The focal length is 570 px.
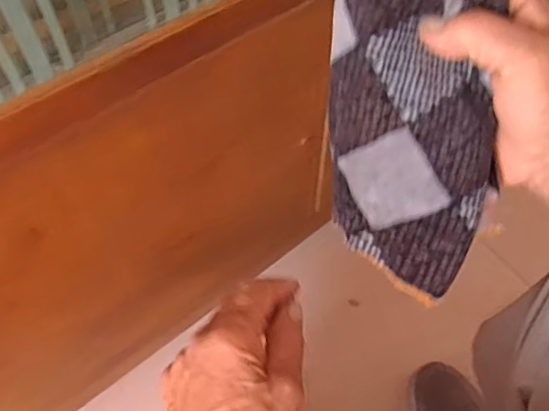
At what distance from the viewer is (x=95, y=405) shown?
721mm

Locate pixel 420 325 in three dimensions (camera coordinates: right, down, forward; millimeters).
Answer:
(201, 162, 772)

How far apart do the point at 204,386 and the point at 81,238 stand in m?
0.16

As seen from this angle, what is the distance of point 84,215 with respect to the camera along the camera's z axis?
0.39 metres

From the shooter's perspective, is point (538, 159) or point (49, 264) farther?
point (49, 264)

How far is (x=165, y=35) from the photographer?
0.31m

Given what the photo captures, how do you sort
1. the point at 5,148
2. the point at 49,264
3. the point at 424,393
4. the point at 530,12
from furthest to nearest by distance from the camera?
the point at 424,393, the point at 49,264, the point at 5,148, the point at 530,12

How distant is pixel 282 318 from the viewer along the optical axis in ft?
1.11

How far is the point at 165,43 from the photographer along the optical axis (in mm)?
313

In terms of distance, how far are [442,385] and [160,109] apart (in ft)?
1.68

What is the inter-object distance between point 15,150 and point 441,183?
214mm

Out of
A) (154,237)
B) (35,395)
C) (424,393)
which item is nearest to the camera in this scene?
(154,237)

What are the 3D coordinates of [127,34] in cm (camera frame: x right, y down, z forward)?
(-7.9, -9.4, 30.8)

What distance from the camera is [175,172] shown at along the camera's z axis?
1.356 ft

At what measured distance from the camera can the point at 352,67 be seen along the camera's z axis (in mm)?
261

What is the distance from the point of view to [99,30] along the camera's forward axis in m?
0.30

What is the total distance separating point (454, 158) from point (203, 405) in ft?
0.58

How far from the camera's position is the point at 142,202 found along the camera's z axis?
0.42 m

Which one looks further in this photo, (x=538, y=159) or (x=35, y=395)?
(x=35, y=395)

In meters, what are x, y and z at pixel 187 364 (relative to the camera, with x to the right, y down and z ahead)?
(-0.046, 0.086, 0.322)

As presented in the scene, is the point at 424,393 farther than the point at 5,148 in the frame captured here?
Yes

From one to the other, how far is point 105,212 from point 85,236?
0.079ft
